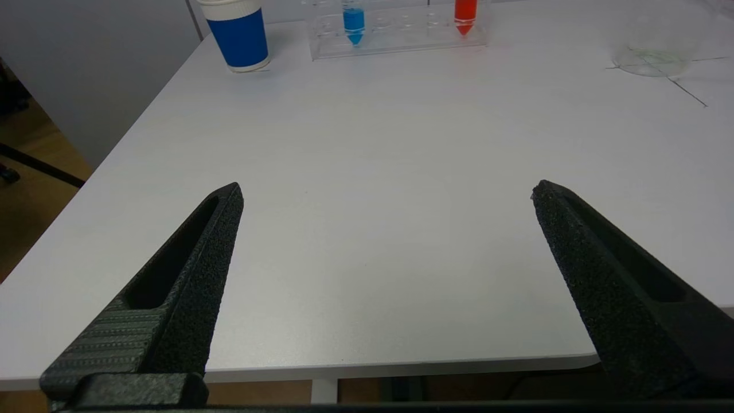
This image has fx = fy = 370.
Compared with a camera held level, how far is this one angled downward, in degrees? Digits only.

45

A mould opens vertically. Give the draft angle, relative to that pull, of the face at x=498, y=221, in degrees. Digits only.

90

